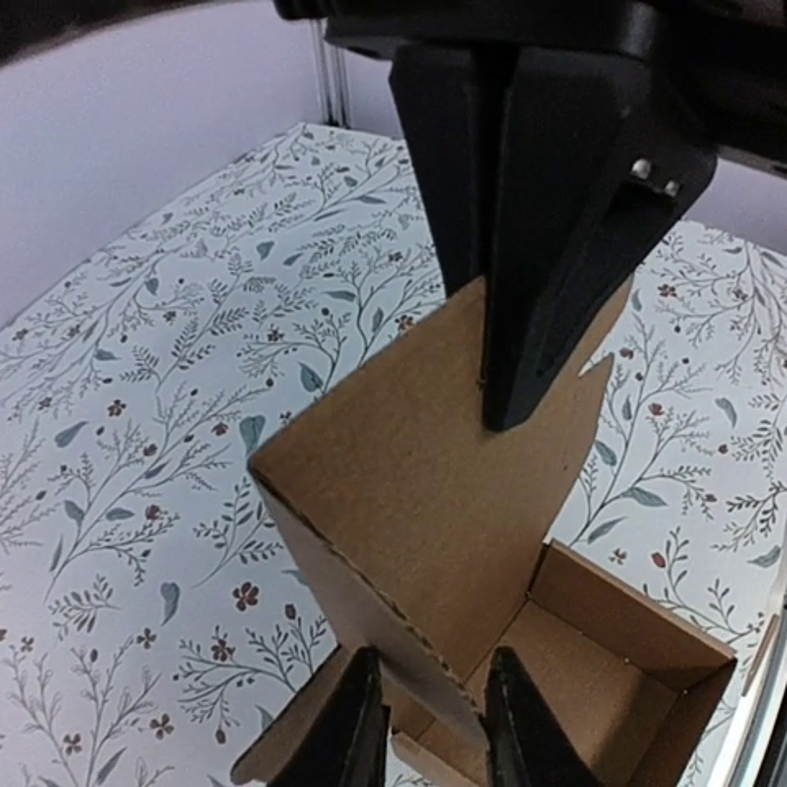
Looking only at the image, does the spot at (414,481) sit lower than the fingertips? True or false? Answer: False.
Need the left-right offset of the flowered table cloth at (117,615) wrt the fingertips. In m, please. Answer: Looks like 0.195 meters left.
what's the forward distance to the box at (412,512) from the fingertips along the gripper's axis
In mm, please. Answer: The box at (412,512) is 28 millimeters ahead.
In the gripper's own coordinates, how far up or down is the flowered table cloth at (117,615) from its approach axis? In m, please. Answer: It's 0.161 meters down.
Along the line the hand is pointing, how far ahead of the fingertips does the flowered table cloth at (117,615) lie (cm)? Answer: It's 13.7 centimeters.
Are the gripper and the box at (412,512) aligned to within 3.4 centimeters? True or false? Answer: True
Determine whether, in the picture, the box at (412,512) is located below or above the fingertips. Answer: The box at (412,512) appears above the fingertips in the picture.
